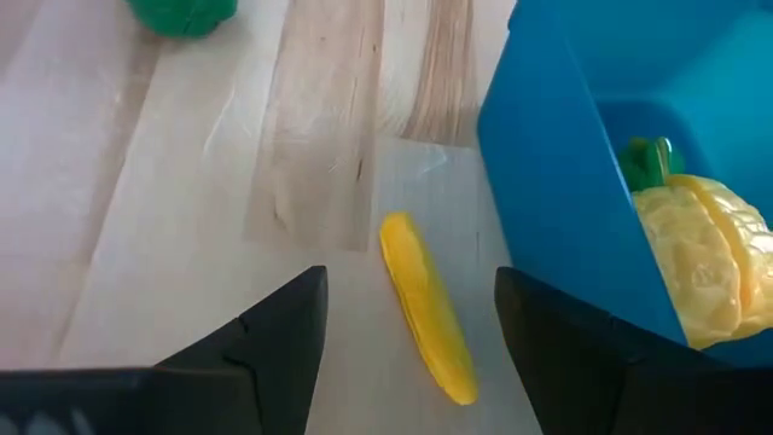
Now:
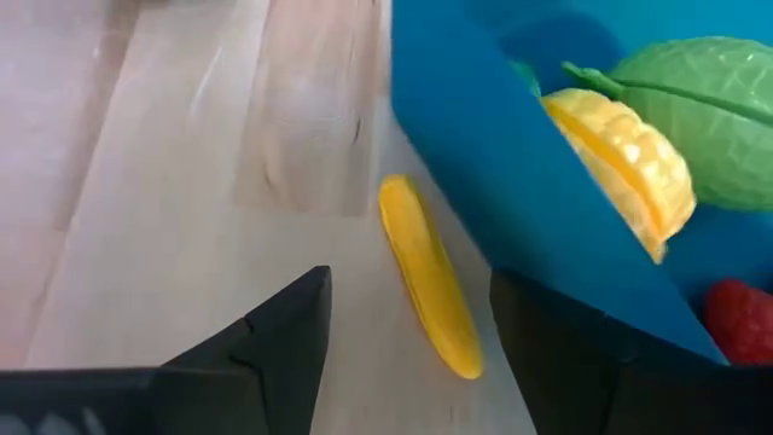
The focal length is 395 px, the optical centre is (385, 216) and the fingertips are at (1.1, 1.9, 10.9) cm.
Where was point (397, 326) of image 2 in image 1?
[396, 356]
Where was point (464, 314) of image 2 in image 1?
[460, 346]
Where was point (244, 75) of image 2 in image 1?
[254, 118]
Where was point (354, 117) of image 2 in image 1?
[356, 158]
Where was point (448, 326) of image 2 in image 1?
[445, 356]
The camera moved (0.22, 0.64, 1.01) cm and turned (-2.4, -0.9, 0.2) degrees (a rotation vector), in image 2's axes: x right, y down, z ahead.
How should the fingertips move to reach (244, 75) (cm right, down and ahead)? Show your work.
Same point in image 1: (254, 118)
Lens distortion: small
With the camera's turn undone = (254, 118) rotated by (2.4, 0.9, -0.2) degrees = (259, 101)
Shift in y = 101 − 75 = 26 px
Pixels from centre = 101 − 216 = -115 px
Depth = (focal length × move down − pixels from centre × move ahead) ÷ shift = (395 × 0.64 − (-115) × 1.01) ÷ 26 = (252.8 − (-116.15)) ÷ 26 = 368.95 ÷ 26 = 14.2 cm
Right of the camera = (x − centre x) × depth ÷ focal length = (244 − 385) × 14.2 ÷ 395 = -5.1 cm
Down from the camera = (y − centre y) × depth ÷ focal length = (75 − 216) × 14.2 ÷ 395 = -5.1 cm
From the fingertips = (right, down, depth) − fingertips = (-5.1, -5.1, 14.2) − (1.1, 1.9, 10.9) = (-6.2, -7.0, 3.3) cm
Between the fingers? no
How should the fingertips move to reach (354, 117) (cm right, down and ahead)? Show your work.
Same point in image 1: (356, 158)
Lens distortion: small
With the camera's turn undone = (356, 158) rotated by (2.4, 0.9, -0.2) degrees = (362, 141)
Shift in y = 141 − 117 = 24 px
Pixels from centre = 141 − 216 = -75 px
Depth = (focal length × move down − pixels from centre × move ahead) ÷ shift = (395 × 0.64 − (-75) × 1.01) ÷ 24 = (252.8 − (-75.75)) ÷ 24 = 328.55 ÷ 24 = 13.7 cm
Right of the camera = (x − centre x) × depth ÷ focal length = (354 − 385) × 13.7 ÷ 395 = -1.1 cm
Down from the camera = (y − centre y) × depth ÷ focal length = (117 − 216) × 13.7 ÷ 395 = -3.4 cm
From the fingertips = (right, down, depth) − fingertips = (-1.1, -3.4, 13.7) − (1.1, 1.9, 10.9) = (-2.2, -5.3, 2.8) cm
Between the fingers? no
